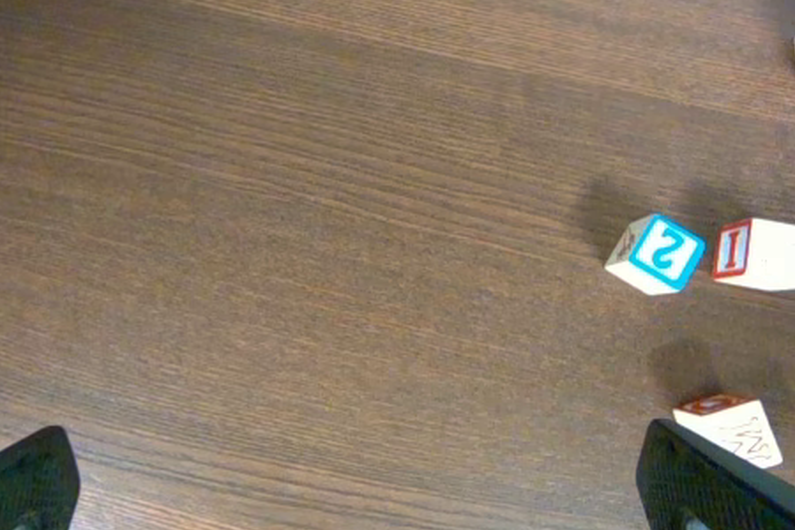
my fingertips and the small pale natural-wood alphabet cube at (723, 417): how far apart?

That's about 252 millimeters.

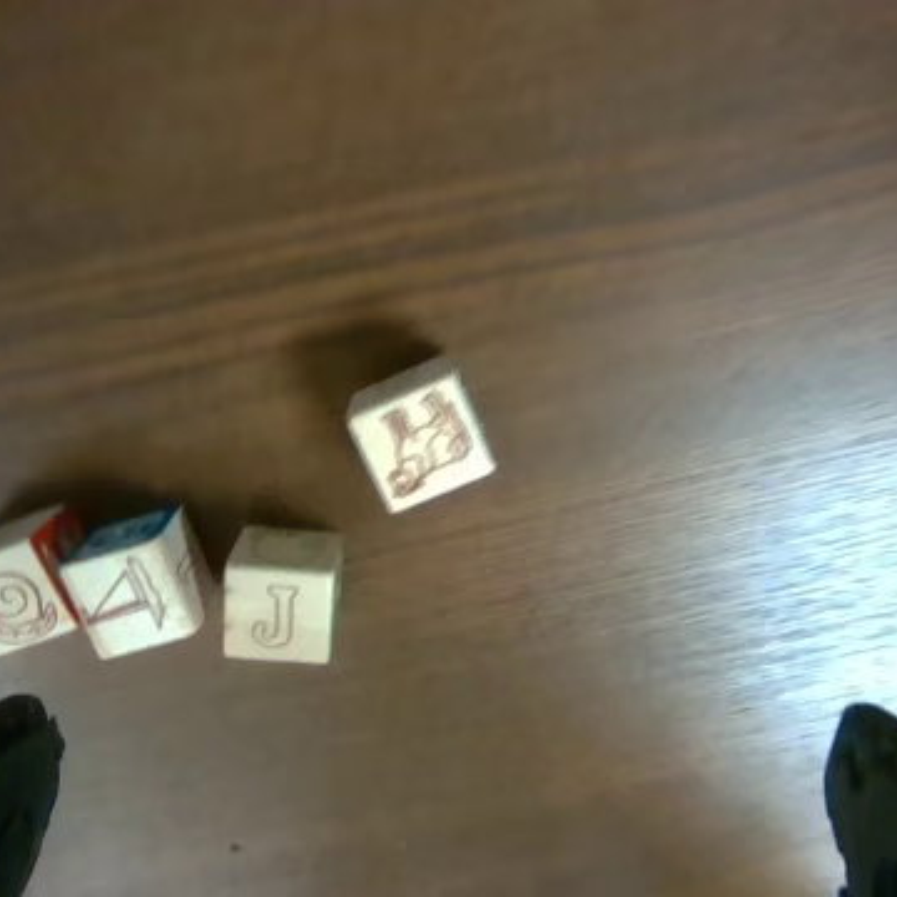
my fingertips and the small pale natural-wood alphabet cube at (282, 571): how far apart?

That's about 135 millimeters.

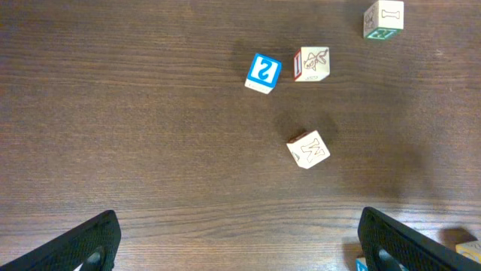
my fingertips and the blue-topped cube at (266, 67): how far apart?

That's about 192 millimeters.

